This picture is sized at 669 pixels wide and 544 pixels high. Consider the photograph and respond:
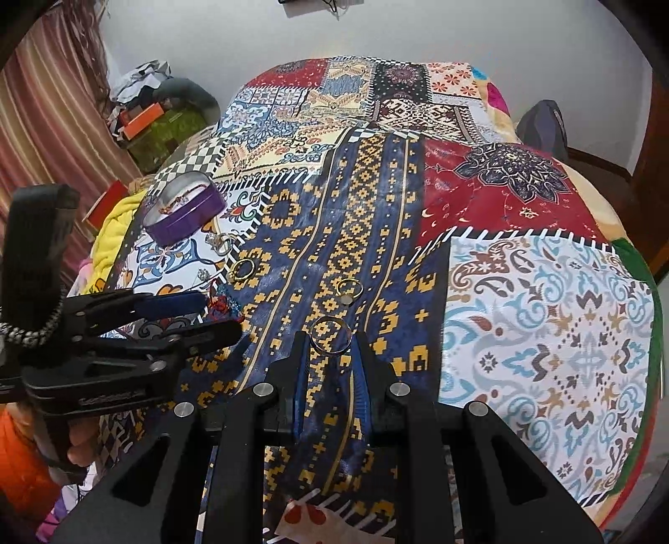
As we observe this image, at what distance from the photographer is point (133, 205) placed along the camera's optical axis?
48.6cm

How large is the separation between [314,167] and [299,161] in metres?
0.020

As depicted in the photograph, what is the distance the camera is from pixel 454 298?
0.359 feet

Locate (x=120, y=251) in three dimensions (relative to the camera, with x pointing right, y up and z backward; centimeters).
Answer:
(-33.2, 4.1, -31.8)

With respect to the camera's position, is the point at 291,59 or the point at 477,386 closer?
the point at 477,386

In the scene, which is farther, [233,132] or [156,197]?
[233,132]

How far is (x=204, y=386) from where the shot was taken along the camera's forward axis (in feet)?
0.493

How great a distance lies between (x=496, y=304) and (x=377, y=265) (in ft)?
0.330

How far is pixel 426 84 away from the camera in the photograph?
47.3 centimetres

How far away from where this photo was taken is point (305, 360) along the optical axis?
0.098 metres

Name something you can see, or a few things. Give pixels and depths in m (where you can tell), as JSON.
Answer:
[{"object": "yellow cloth", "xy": [113, 226], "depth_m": 0.459}, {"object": "silver ring", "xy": [330, 337]}, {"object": "striped curtain", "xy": [50, 105]}, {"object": "dark bag", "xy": [544, 121]}]

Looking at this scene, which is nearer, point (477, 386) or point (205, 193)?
point (477, 386)

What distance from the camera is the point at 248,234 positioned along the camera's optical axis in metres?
0.238

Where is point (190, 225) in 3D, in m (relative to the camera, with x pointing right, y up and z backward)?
(-0.149, 0.056, -0.253)

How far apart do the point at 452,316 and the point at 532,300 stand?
39 mm

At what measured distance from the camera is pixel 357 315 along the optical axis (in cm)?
16.4

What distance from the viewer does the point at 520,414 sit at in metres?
0.073

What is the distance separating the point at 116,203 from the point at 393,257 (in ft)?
4.597
